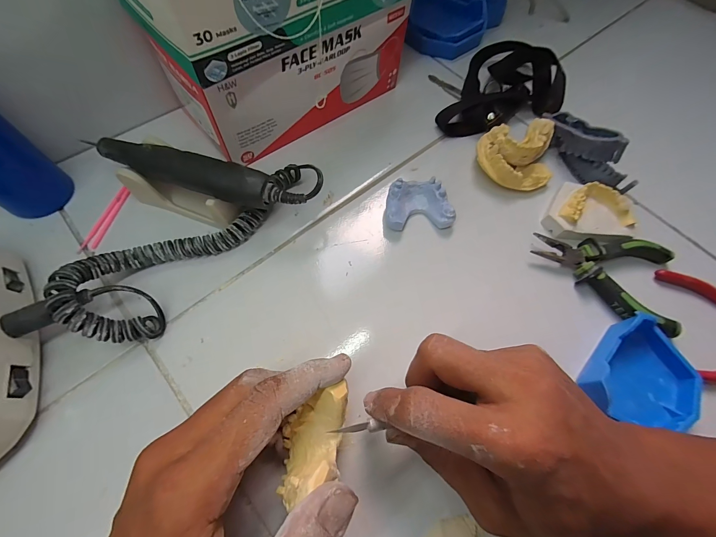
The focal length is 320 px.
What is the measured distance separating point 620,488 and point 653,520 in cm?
2.4

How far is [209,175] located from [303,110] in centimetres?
10.6

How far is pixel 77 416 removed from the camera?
0.694 ft

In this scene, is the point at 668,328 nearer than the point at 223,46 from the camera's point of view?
No

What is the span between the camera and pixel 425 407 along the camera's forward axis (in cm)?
14.9

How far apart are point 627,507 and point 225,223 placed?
11.52 inches

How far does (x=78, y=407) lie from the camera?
211 millimetres

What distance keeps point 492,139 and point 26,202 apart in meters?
0.388

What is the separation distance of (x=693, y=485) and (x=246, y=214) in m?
0.316

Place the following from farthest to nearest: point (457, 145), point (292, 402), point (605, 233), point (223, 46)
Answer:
point (457, 145) → point (605, 233) → point (223, 46) → point (292, 402)

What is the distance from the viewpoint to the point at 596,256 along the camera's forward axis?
0.256 metres

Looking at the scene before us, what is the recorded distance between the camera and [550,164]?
312mm

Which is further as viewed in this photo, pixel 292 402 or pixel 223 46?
pixel 223 46

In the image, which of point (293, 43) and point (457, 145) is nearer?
point (293, 43)

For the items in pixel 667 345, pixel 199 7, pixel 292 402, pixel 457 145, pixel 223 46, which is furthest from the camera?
pixel 457 145

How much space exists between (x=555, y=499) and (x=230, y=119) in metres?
0.302

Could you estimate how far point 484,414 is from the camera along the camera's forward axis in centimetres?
14.6

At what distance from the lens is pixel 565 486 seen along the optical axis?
0.449 feet

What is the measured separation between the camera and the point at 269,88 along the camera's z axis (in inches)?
9.77

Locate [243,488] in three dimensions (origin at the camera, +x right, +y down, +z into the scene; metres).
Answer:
(-0.069, 0.133, 0.193)

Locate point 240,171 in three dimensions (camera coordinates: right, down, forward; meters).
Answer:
(-0.084, -0.070, 0.229)

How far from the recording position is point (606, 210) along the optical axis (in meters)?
0.277

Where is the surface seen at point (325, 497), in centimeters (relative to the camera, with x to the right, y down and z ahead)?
(-1.3, 9.1, 12.7)
